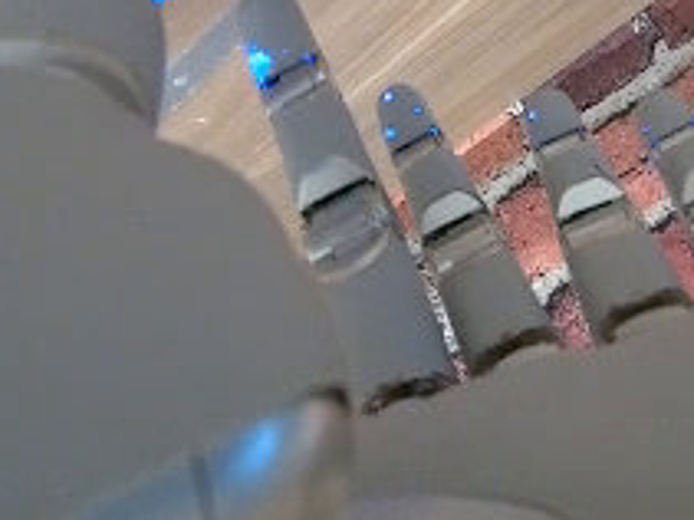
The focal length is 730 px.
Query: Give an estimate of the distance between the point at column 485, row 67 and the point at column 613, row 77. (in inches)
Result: approx. 3.9 in
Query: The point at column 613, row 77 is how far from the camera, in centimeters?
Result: approx. 42.6 cm
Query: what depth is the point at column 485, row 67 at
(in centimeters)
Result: approx. 38.2 cm
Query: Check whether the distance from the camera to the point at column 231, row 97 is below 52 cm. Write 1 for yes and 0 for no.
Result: 1
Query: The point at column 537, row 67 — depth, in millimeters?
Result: approx. 424 mm
